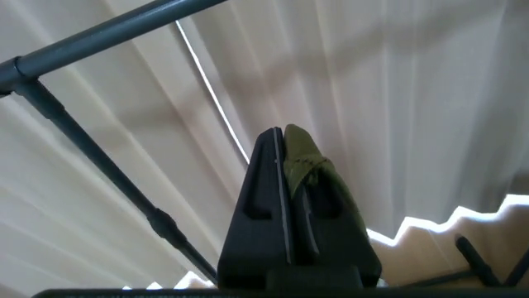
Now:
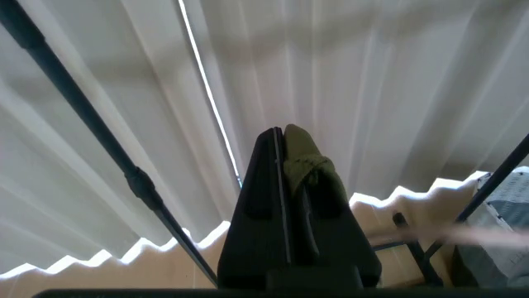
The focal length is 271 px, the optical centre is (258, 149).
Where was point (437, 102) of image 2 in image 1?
[484, 109]
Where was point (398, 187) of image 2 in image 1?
[458, 208]
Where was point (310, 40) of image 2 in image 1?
[322, 65]
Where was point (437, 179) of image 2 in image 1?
[508, 195]
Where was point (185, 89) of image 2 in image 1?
[207, 128]
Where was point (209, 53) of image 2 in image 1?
[223, 93]
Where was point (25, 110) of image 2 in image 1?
[76, 162]
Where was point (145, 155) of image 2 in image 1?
[178, 193]
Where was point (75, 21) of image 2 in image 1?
[106, 83]
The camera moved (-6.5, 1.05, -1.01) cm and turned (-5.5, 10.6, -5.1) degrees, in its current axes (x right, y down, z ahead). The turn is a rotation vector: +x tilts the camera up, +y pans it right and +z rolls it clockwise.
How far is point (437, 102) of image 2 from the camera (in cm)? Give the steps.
Same point in image 1: (484, 109)
Lens distortion: too large to triangulate
Estimated depth ≈ 77.1 cm
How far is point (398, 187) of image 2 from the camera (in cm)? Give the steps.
Same point in image 1: (458, 208)
Lens distortion: too large to triangulate
Estimated depth ≈ 112.5 cm
